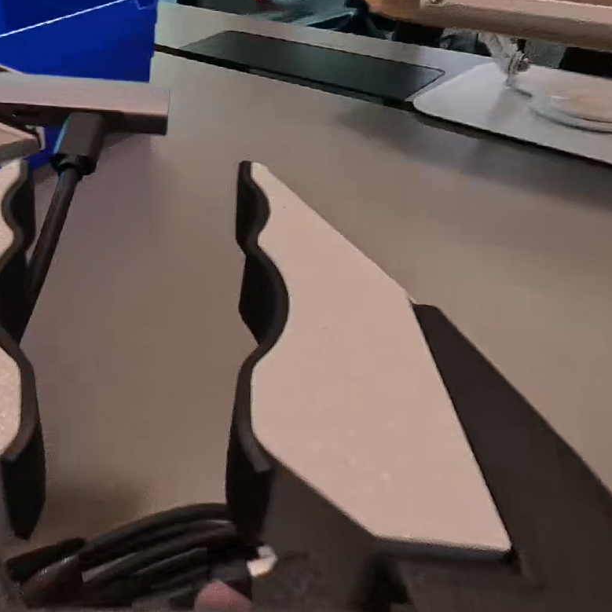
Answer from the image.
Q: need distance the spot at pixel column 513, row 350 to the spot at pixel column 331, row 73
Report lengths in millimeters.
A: ~380 millimeters
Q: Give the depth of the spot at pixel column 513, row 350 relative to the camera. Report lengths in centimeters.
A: 32.3 centimeters or so.
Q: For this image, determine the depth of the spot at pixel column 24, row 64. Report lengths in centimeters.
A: About 35.5 centimeters from the camera.
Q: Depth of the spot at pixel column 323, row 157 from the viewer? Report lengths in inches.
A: About 18.3 inches from the camera.
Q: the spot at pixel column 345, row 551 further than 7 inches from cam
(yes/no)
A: no
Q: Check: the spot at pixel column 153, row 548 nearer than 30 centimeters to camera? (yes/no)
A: yes
